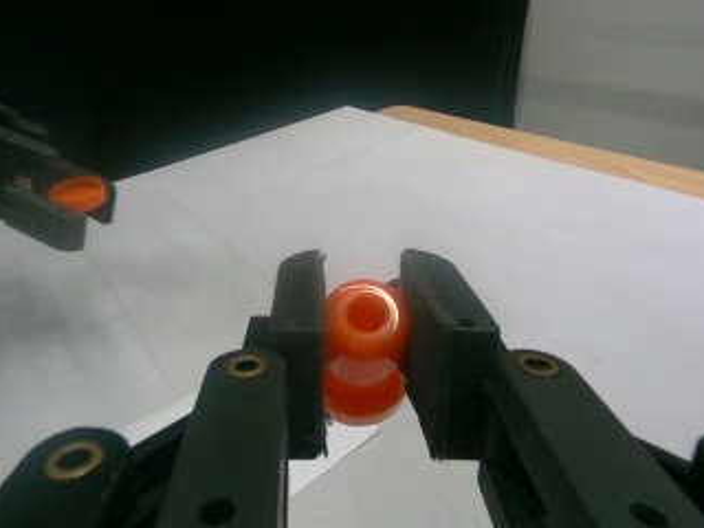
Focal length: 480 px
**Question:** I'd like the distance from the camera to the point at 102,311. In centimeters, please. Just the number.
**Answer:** 32

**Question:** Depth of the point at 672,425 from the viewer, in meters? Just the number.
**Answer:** 0.22

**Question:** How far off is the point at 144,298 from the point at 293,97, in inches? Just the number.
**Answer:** 28

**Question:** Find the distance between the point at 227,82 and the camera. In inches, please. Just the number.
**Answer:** 32

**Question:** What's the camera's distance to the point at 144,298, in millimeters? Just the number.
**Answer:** 328

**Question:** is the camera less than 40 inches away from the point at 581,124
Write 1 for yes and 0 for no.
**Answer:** 0

